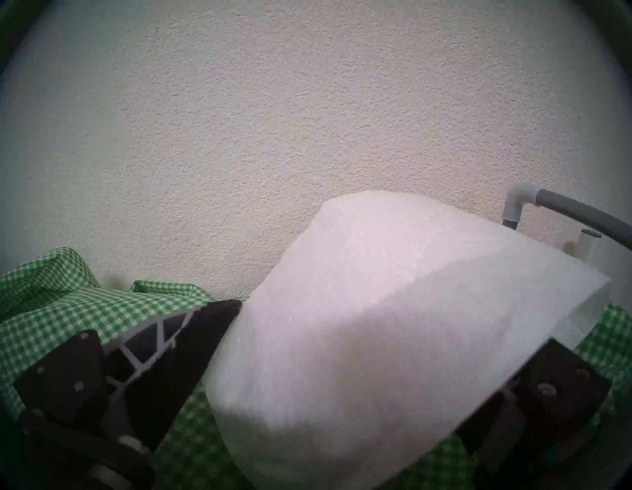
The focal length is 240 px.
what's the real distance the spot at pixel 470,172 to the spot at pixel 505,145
4.7 cm
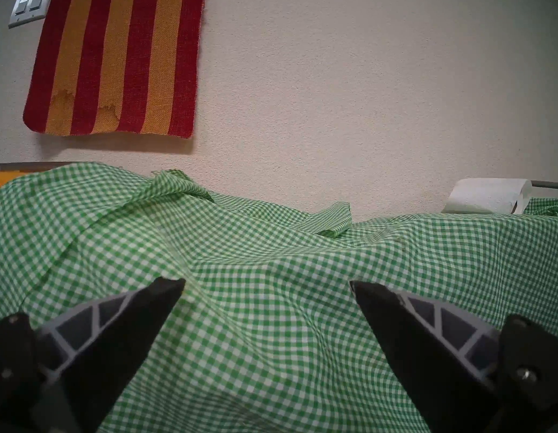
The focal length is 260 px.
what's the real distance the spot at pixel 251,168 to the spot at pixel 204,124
12.2 cm
